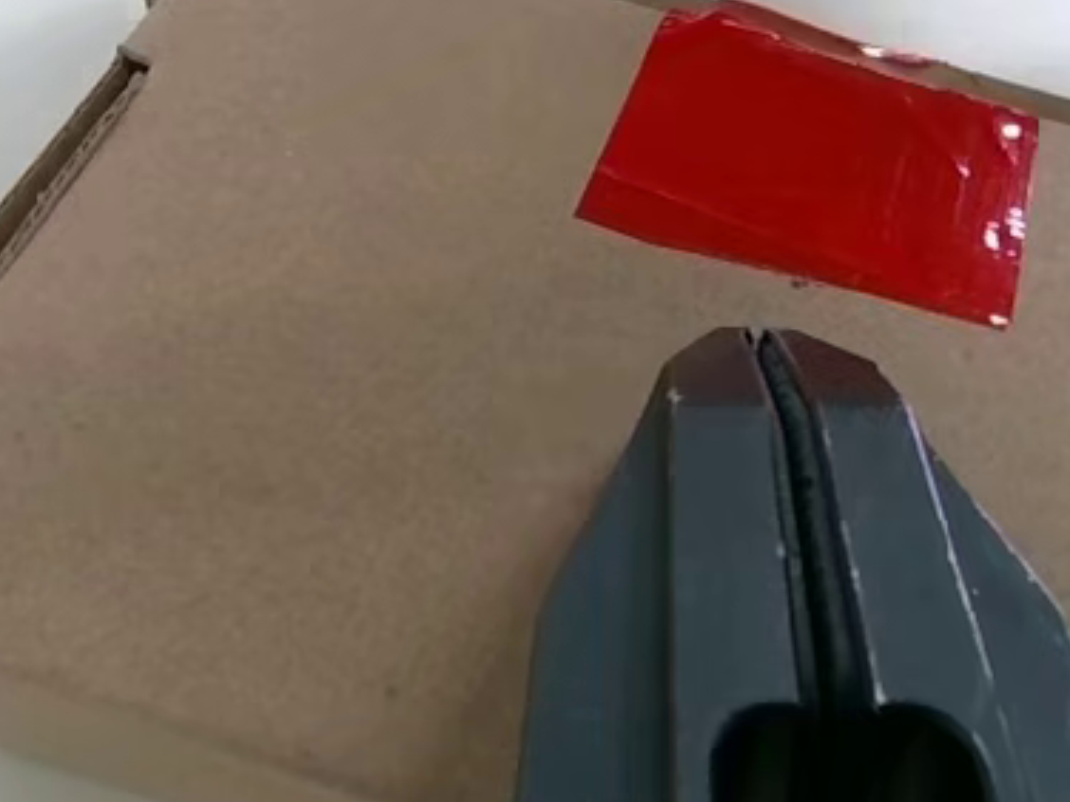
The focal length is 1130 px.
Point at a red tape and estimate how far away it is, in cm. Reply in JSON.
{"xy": [809, 160], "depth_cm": 12.1}
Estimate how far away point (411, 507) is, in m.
0.094
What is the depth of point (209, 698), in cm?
8.3
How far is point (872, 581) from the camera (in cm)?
6.2
